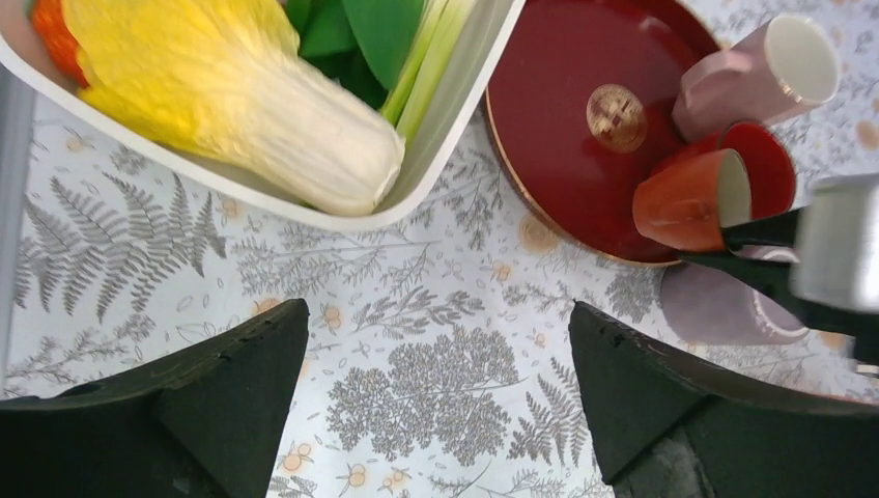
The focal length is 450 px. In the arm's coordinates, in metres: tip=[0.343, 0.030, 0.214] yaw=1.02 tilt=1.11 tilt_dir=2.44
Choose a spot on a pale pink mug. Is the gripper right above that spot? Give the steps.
Pale pink mug: at (761, 82)
Where the gripper would land: (363, 331)
Gap right in the image ≈ 0.302 m
Gap up in the image ≈ 0.201 m
Image right, in the arm's axes = (cos(yaw), sin(yaw)) = (cos(1.02), sin(1.02)) = (0.523, 0.852)
Image up, in the arm's axes = (-sin(yaw), cos(yaw)) = (-0.852, 0.523)
Move = gap right × image right + gap up × image up = 0.302 × (0.523, 0.852) + 0.201 × (-0.852, 0.523) = (-0.013, 0.362) m
Goal = tip + move = (0.343, 0.030) + (-0.013, 0.362) = (0.330, 0.392) m
Length of the move = √((-0.013)² + 0.362²) = 0.362 m
Lined up (within 0.02 m)? 0.362 ≥ 0.02, so no
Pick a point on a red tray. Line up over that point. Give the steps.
Red tray: at (599, 54)
Where the gripper would land: (363, 331)
Gap right in the image ≈ 0.224 m
Gap up in the image ≈ 0.279 m
Image right, in the arm's axes = (cos(yaw), sin(yaw)) = (cos(1.02), sin(1.02)) = (0.523, 0.852)
Image up, in the arm's axes = (-sin(yaw), cos(yaw)) = (-0.852, 0.523)
Move = gap right × image right + gap up × image up = 0.224 × (0.523, 0.852) + 0.279 × (-0.852, 0.523) = (-0.121, 0.337) m
Goal = tip + move = (0.343, 0.030) + (-0.121, 0.337) = (0.222, 0.367) m
Length of the move = √((-0.121)² + 0.337²) = 0.358 m
Lined up before moving (within 0.02 m)? 0.358 ≥ 0.02, so no
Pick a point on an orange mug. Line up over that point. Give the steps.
Orange mug: at (690, 201)
Where the gripper would land: (363, 331)
Gap right in the image ≈ 0.168 m
Gap up in the image ≈ 0.071 m
Image right, in the arm's axes = (cos(yaw), sin(yaw)) = (cos(1.02), sin(1.02)) = (0.523, 0.852)
Image up, in the arm's axes = (-sin(yaw), cos(yaw)) = (-0.852, 0.523)
Move = gap right × image right + gap up × image up = 0.168 × (0.523, 0.852) + 0.071 × (-0.852, 0.523) = (0.027, 0.180) m
Goal = tip + move = (0.343, 0.030) + (0.027, 0.180) = (0.370, 0.210) m
Length of the move = √(0.027² + 0.180²) = 0.182 m
Lined up before moving (within 0.02 m)? 0.182 ≥ 0.02, so no
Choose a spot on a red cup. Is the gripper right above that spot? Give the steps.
Red cup: at (745, 137)
Where the gripper would land: (363, 331)
Gap right in the image ≈ 0.311 m
Gap up in the image ≈ 0.166 m
Image right, in the arm's axes = (cos(yaw), sin(yaw)) = (cos(1.02), sin(1.02)) = (0.523, 0.852)
Image up, in the arm's axes = (-sin(yaw), cos(yaw)) = (-0.852, 0.523)
Move = gap right × image right + gap up × image up = 0.311 × (0.523, 0.852) + 0.166 × (-0.852, 0.523) = (0.021, 0.352) m
Goal = tip + move = (0.343, 0.030) + (0.021, 0.352) = (0.364, 0.382) m
Length of the move = √(0.021² + 0.352²) = 0.353 m
Lined up (within 0.02 m)? 0.353 ≥ 0.02, so no
